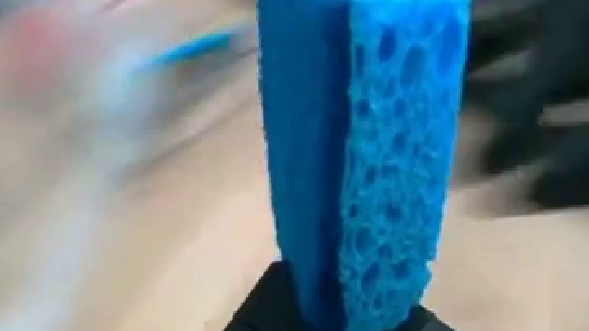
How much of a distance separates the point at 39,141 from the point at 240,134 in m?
0.161

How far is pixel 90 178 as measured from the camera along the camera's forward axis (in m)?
0.369

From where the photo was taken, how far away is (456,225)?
1.567 feet

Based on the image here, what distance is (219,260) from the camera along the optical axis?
0.366 metres

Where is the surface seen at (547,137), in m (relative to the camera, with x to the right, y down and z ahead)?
(0.070, -0.008, 0.151)

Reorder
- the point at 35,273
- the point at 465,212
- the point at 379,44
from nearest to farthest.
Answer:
the point at 379,44 < the point at 35,273 < the point at 465,212

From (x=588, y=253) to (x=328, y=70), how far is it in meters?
0.541

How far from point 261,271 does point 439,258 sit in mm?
160

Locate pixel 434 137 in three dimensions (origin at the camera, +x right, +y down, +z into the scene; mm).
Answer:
(18, -4, 70)

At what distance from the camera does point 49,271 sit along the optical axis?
0.314 metres

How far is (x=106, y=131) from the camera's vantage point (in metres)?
0.402

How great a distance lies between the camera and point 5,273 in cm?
30.3

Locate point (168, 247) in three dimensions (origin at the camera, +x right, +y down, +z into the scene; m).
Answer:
(-0.086, 0.056, 0.357)

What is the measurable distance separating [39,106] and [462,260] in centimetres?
36.3

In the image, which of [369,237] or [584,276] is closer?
[369,237]

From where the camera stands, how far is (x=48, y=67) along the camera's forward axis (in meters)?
0.421

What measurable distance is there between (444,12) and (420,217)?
0.027 metres

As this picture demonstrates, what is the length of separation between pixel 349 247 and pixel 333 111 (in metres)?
0.017

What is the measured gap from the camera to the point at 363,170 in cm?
6.6

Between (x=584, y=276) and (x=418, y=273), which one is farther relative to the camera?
(x=584, y=276)

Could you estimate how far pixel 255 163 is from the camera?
1.437 ft

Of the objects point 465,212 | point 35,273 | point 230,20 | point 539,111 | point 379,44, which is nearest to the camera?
point 379,44

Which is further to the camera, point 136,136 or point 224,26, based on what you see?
point 224,26
